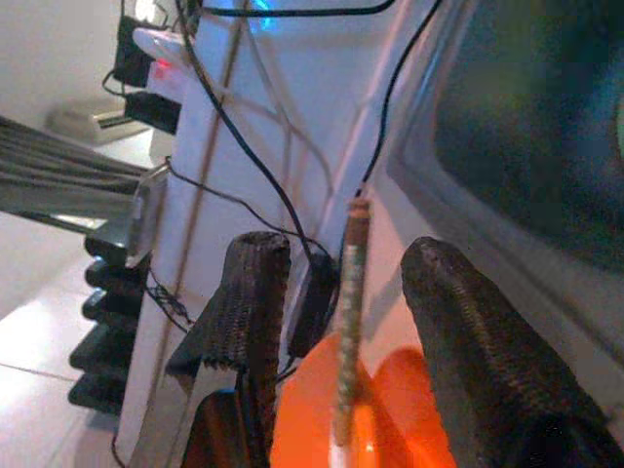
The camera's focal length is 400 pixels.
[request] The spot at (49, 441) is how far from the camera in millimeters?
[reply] About 697 mm.
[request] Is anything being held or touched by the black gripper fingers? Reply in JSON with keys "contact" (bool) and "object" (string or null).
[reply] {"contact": false, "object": null}
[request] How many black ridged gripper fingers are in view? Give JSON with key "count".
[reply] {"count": 2}
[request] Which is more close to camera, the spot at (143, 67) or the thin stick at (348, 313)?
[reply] The thin stick at (348, 313).
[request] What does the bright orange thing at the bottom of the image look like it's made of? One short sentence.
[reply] It looks like smooth, shiny plastic.
